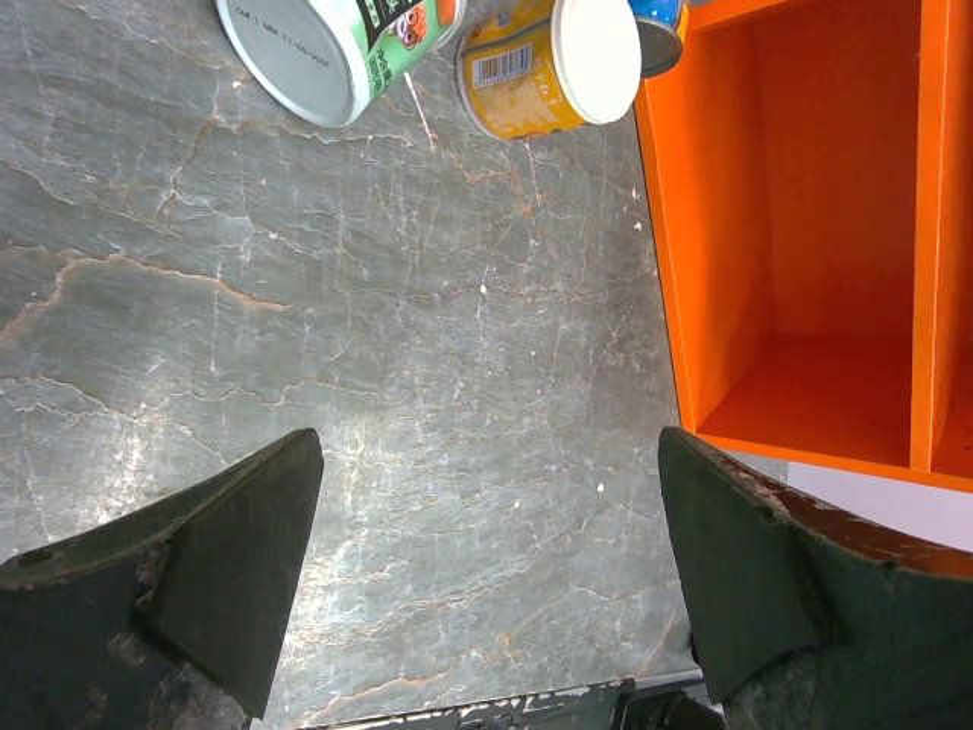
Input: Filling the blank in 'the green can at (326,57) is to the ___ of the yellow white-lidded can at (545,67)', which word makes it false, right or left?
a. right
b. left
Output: a
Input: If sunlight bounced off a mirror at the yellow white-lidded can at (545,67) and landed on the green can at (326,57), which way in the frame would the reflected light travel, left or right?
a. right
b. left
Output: b
